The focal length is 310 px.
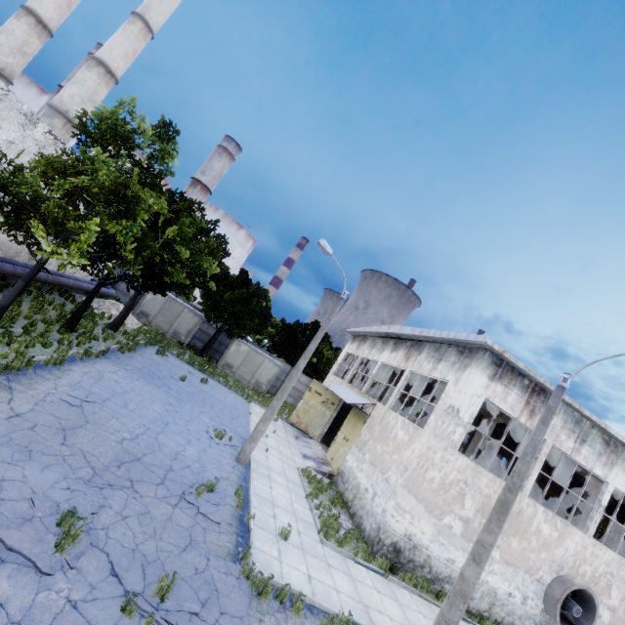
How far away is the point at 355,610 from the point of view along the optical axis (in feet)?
29.3

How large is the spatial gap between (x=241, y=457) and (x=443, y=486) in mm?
8582

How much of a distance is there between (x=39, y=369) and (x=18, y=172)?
7.07 metres

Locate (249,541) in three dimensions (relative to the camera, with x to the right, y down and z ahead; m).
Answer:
(-1.80, 6.53, 8.91)

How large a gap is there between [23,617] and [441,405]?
45.6ft

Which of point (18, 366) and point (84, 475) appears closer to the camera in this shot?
point (84, 475)

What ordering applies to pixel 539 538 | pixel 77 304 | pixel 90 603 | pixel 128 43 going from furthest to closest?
1. pixel 128 43
2. pixel 77 304
3. pixel 539 538
4. pixel 90 603

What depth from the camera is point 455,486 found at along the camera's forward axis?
1313cm

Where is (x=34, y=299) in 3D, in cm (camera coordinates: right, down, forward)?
(-1448, -69, 1628)

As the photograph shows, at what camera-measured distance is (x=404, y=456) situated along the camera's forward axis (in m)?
14.3

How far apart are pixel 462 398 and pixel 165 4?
4460 centimetres

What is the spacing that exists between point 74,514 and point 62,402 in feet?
16.2

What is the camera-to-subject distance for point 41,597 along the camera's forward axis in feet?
15.8

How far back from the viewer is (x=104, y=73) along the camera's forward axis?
30.0 m

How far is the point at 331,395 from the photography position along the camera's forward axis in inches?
984

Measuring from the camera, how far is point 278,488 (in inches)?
527

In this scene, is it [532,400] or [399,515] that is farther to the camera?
[532,400]

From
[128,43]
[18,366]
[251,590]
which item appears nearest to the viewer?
[251,590]

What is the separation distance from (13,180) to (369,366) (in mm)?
28413

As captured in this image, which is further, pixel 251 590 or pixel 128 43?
pixel 128 43

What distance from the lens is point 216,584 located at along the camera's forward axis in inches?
273

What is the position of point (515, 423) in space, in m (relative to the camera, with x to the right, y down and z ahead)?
(11.12, 6.09, 17.16)

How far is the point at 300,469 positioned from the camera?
16.8 metres
